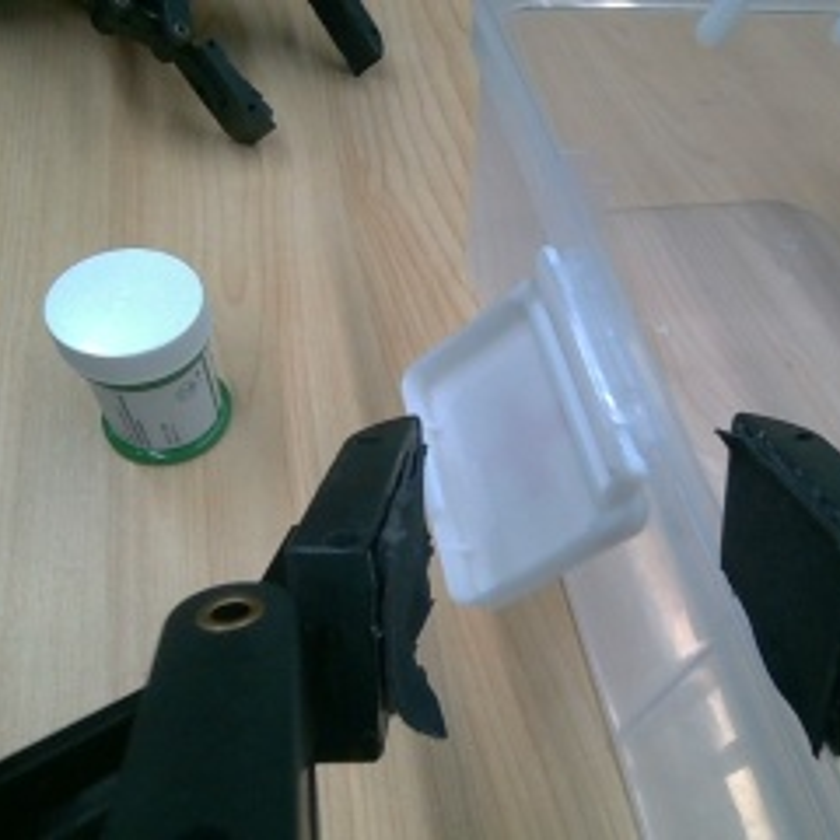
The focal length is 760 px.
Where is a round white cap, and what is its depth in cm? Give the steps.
Pixel: (124, 302)
Edge pixels: (47, 316), (208, 316)
Size in pixels = 208 − 47 = 161 px
Real size ≈ 4.0 cm
Distance = focal length × real size ÷ size in pixels = 760 × 4.0 ÷ 161 = 18.9 cm
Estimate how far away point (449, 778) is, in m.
0.197
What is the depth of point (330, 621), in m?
0.073
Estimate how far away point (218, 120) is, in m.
0.318
